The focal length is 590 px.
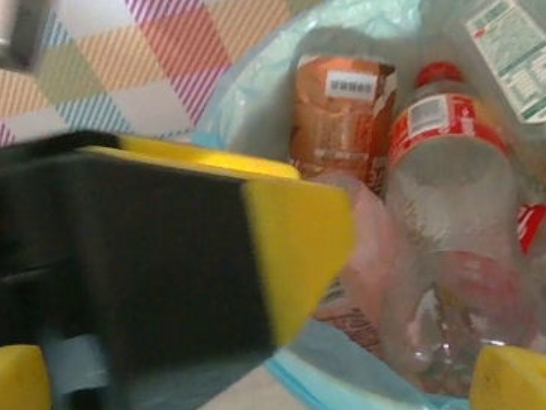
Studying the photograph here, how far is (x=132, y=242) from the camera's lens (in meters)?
0.113

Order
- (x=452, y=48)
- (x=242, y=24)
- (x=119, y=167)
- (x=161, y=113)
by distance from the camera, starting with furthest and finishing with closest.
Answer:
(x=161, y=113) > (x=242, y=24) > (x=452, y=48) > (x=119, y=167)

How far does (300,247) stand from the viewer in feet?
0.428

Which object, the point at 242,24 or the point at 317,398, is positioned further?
the point at 242,24

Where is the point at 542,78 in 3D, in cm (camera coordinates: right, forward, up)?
(12.6, 27.6, 5.9)

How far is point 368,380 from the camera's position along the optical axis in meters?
0.210

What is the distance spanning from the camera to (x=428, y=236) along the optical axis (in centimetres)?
27.4

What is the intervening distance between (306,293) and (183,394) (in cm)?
3.3

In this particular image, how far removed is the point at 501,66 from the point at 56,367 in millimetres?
254

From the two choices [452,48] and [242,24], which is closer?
[452,48]

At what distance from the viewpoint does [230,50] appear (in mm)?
697

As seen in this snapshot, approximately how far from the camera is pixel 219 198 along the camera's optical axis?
11.8cm

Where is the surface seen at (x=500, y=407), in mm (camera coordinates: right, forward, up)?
(32, 87, -29)

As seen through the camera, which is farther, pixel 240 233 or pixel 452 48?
pixel 452 48

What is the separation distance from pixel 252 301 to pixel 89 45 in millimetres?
653

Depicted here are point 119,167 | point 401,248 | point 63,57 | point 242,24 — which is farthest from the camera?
point 63,57

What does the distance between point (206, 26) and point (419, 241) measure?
1.560 ft

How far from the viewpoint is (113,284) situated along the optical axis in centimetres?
11.3

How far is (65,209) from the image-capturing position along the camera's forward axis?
11.4 cm

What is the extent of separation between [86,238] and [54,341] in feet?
0.078

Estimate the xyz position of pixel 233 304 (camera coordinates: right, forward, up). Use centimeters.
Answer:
(-0.8, 12.0, -2.0)

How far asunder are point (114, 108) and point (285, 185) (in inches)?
27.55

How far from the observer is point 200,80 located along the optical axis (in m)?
0.736
